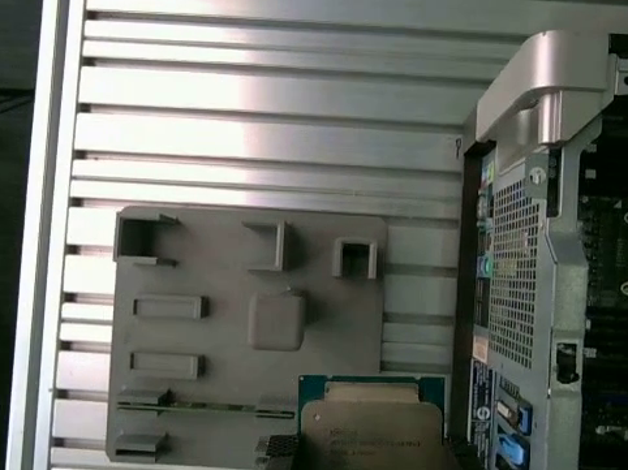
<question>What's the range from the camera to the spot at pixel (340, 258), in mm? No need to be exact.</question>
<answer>around 381 mm</answer>
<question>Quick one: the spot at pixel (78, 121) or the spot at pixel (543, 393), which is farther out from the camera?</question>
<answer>the spot at pixel (78, 121)</answer>
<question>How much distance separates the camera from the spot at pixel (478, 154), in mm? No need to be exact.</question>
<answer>around 402 mm</answer>
